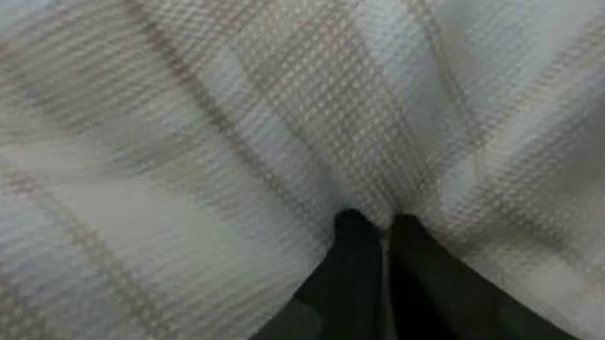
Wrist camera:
- range the spot at (525, 100) to the cloth located at (291, 56): 0.04 m.
- depth of the cloth located at (291, 56): 0.10 m.
- sensor-to-spot at (549, 83) distance: 0.10 m.
- the spot at (570, 242) observed depth: 0.11 m.
- the spot at (432, 183) to the spot at (162, 28) dist: 0.06 m.
- distance camera to the spot at (525, 100): 0.10 m.
- the spot at (376, 249) observed depth: 0.09 m.
